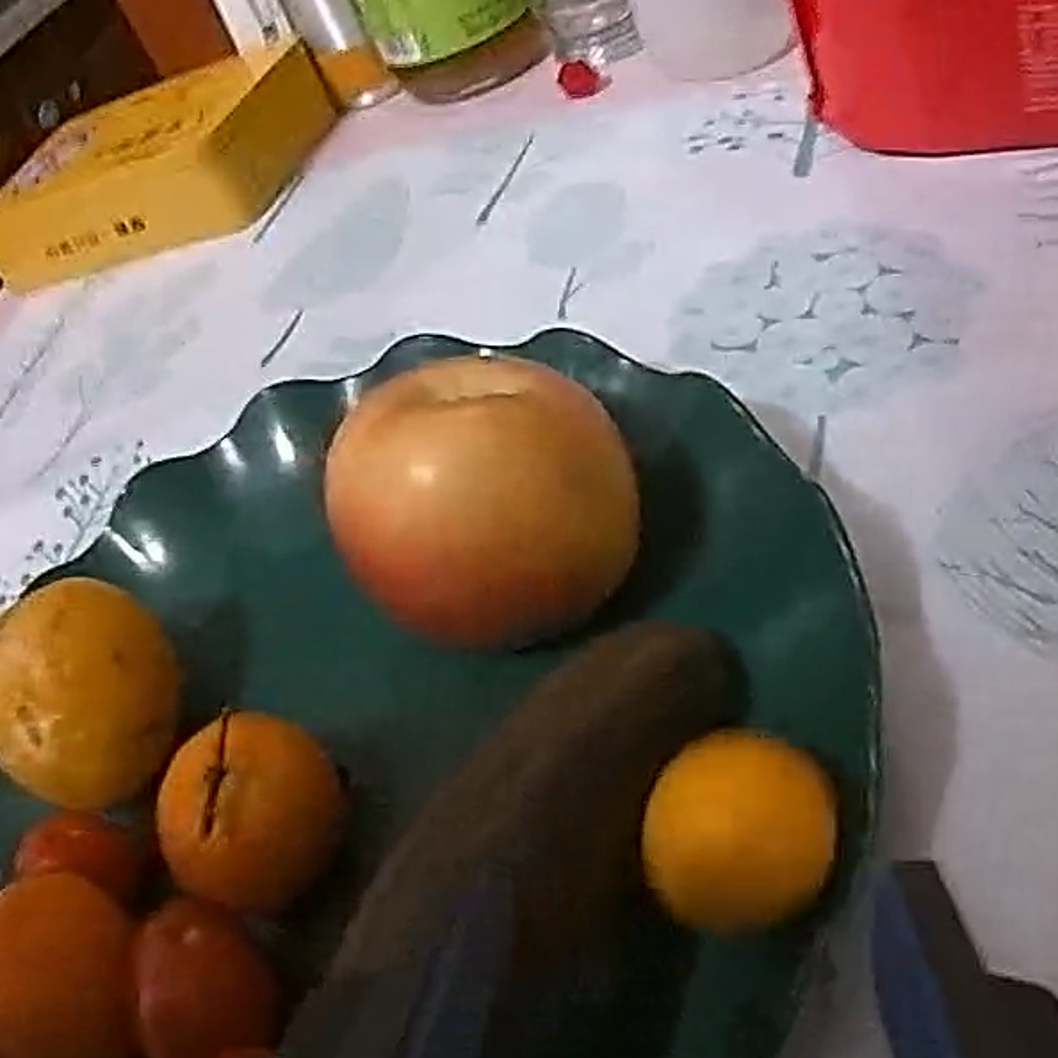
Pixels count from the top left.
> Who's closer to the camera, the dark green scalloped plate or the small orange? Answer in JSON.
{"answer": "small orange"}
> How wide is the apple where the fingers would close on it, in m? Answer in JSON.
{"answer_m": 0.064}
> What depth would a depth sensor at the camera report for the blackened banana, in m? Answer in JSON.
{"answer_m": 0.168}
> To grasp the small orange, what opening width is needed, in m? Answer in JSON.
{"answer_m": 0.032}
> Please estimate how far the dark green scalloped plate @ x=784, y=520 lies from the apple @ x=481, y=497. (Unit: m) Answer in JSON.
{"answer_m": 0.063}
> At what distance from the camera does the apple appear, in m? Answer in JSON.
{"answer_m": 0.204}
